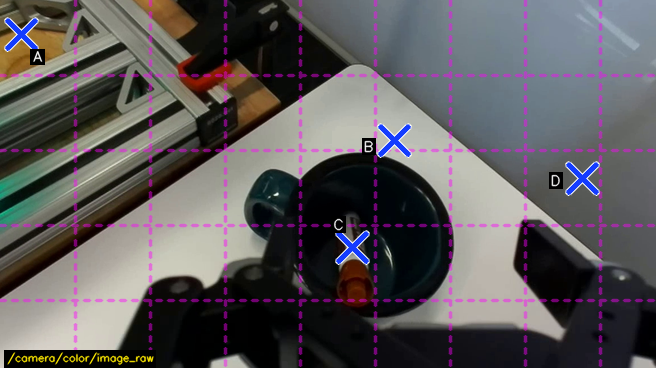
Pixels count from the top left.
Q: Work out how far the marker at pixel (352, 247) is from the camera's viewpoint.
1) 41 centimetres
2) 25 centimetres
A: 2)
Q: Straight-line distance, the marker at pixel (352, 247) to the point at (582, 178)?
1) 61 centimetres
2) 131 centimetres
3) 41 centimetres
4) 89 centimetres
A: 4)
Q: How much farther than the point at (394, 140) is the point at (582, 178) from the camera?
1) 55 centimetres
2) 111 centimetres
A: 1)
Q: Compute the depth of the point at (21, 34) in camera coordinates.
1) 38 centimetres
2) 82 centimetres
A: 1)
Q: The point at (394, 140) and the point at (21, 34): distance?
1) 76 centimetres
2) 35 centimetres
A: 2)
